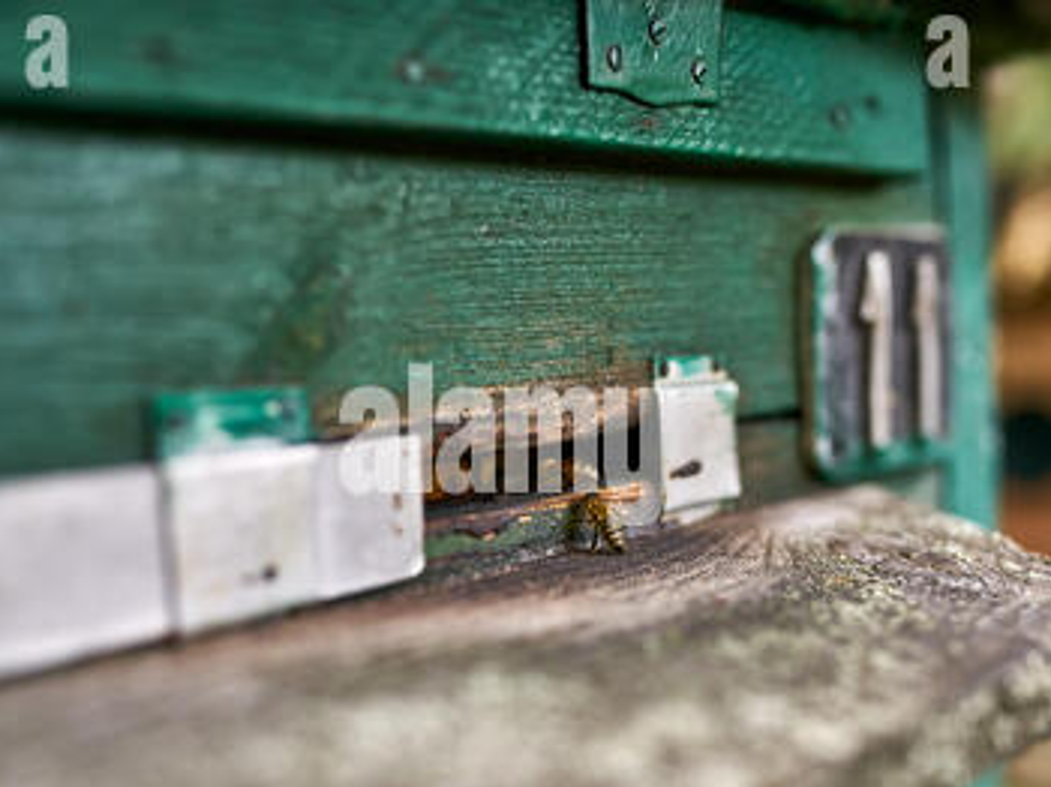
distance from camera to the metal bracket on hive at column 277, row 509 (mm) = 270
